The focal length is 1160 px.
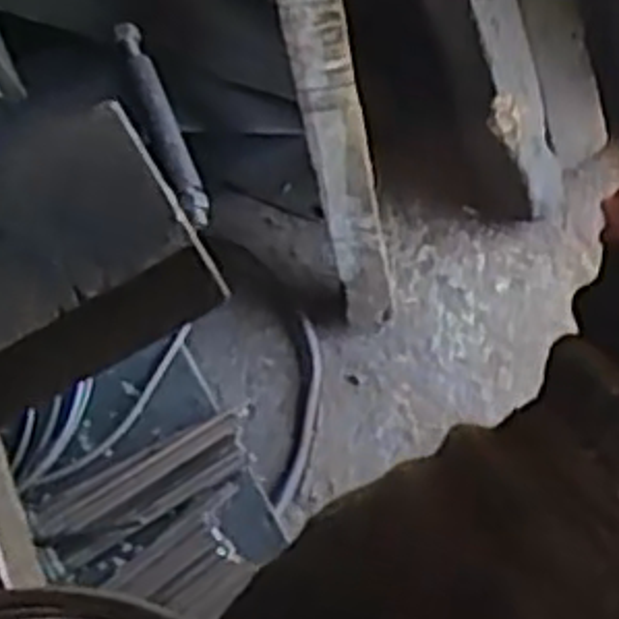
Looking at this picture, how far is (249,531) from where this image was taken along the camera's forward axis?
0.88 metres

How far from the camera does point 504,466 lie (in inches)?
10.72

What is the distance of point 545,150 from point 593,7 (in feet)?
0.53

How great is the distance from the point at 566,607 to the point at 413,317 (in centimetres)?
105.8

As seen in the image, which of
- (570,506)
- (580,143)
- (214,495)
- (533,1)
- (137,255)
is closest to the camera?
(570,506)

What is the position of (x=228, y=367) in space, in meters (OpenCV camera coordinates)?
(-0.088, 0.063, 1.320)

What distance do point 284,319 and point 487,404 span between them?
0.822ft

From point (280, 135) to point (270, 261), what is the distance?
0.15 meters

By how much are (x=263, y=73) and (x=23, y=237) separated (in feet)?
3.24

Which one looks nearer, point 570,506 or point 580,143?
point 570,506

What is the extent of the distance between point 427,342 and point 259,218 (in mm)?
243

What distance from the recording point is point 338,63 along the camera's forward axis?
3.572ft

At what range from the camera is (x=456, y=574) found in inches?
10.28

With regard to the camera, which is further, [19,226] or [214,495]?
[214,495]

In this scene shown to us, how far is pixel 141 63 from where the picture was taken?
1007 mm

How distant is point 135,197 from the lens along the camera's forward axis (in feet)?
1.00

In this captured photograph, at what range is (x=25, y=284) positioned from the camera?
30.0 centimetres

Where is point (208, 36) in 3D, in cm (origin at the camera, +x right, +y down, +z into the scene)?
(-10.6, -28.7, 122.2)

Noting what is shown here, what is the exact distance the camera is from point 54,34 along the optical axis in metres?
1.15

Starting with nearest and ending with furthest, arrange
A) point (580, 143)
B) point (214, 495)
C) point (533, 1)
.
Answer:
point (214, 495) < point (533, 1) < point (580, 143)

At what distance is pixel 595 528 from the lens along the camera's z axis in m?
0.27

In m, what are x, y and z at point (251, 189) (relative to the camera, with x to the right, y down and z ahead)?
(-0.066, -0.140, 1.360)

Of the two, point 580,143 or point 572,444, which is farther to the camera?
point 580,143
